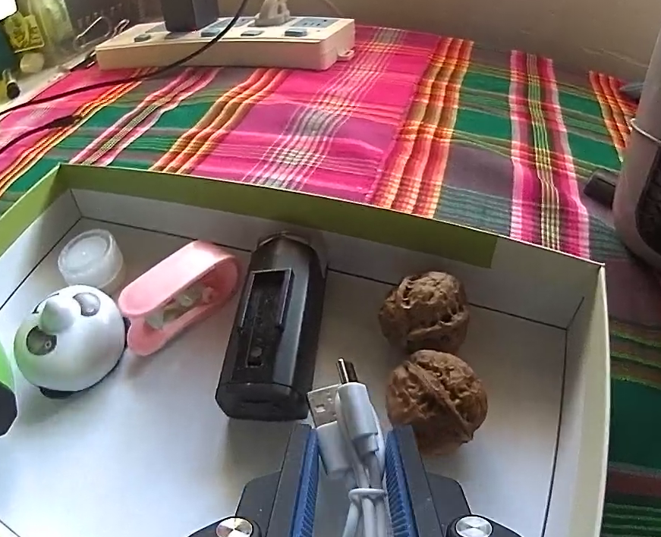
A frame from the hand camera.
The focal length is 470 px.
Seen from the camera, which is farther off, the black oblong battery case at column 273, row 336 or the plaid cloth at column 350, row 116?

The plaid cloth sits farther back.

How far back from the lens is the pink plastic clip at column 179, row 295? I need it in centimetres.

Roughly 15.7 centimetres from the viewpoint.

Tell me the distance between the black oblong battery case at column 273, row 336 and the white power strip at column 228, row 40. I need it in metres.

Looks like 0.309 metres.

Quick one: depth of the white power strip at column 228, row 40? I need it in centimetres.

It's 35.2 centimetres away.

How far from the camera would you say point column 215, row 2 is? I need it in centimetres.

Roughly 39.0 centimetres from the viewpoint.

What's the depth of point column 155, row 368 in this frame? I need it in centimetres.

Approximately 15.5 centimetres.

